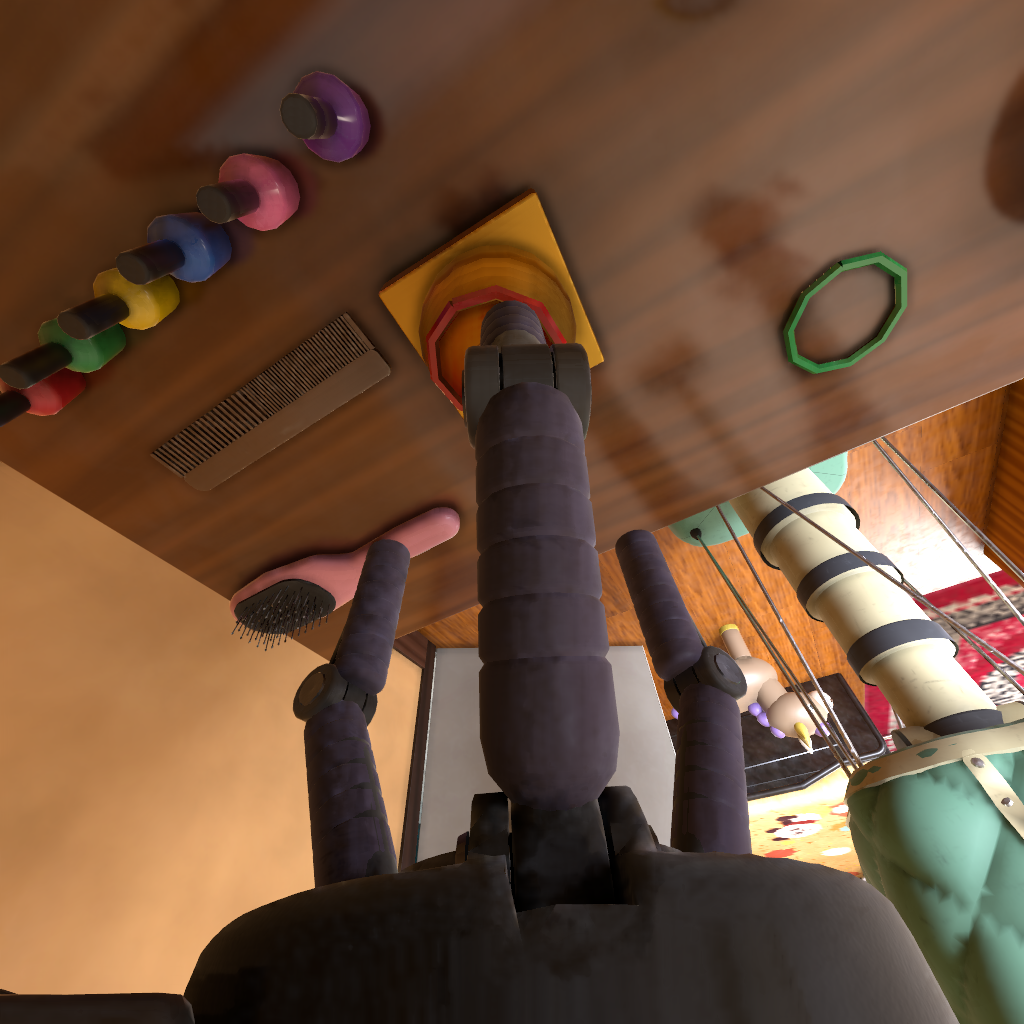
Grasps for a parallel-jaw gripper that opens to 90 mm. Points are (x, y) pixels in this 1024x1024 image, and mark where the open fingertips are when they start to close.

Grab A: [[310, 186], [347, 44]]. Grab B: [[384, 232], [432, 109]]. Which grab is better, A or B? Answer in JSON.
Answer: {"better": "A", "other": "misses"}

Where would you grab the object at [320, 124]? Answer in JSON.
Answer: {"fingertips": [[317, 54], [336, 172]]}

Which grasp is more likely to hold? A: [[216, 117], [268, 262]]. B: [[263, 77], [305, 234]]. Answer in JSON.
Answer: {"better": "A", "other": "slips"}

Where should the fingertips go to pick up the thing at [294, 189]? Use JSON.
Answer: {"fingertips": [[226, 144], [272, 240]]}

